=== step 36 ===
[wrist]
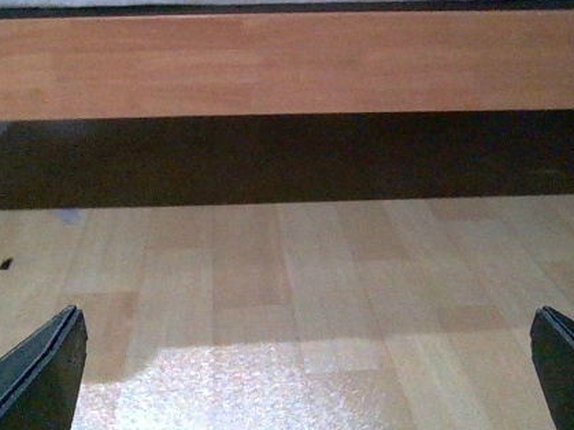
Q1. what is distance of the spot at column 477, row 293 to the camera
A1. 37.9 inches

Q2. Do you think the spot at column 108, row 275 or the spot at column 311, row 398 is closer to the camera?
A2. the spot at column 311, row 398

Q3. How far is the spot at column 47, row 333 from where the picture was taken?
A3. 3.5 inches

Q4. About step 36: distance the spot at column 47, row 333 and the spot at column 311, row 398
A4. 28.3 inches

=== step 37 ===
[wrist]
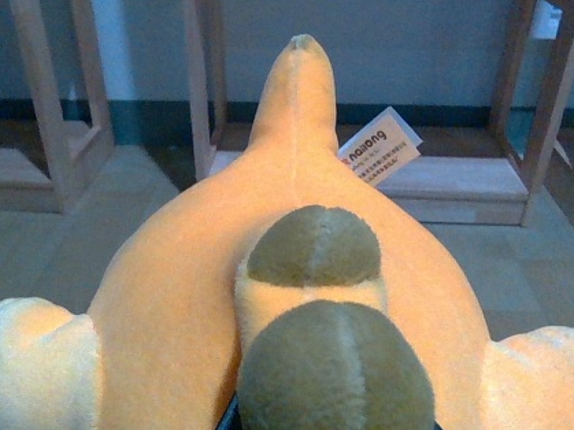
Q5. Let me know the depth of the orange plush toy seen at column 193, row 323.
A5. 4.7 inches

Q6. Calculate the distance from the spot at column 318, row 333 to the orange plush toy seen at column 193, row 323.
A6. 2.3 inches

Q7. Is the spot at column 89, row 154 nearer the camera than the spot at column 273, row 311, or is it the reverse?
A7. the spot at column 273, row 311

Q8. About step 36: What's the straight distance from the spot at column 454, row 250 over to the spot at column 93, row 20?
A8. 30.0 inches

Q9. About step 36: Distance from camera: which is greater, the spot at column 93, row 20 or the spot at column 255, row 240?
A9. the spot at column 255, row 240

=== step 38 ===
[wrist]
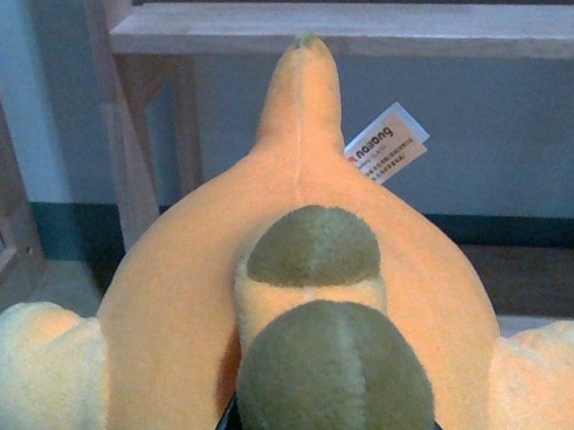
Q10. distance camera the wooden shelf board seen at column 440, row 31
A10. 16.9 inches

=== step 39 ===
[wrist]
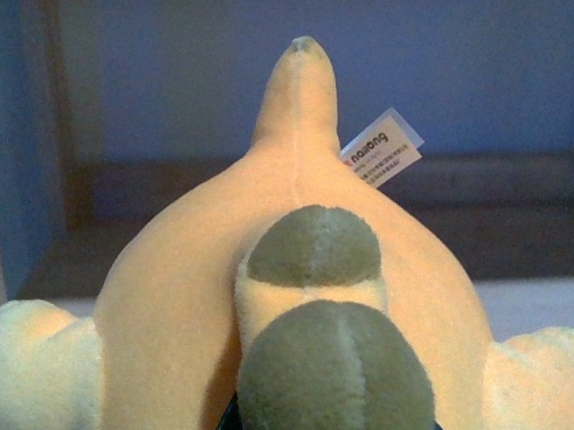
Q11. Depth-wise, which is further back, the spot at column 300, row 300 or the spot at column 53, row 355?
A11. the spot at column 53, row 355

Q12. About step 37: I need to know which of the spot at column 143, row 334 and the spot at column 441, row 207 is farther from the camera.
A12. the spot at column 441, row 207

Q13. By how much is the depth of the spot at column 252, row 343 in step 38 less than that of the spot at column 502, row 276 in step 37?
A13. 34.6 inches

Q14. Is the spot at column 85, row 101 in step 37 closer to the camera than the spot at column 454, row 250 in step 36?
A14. no

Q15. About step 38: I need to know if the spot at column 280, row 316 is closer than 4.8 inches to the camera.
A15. yes

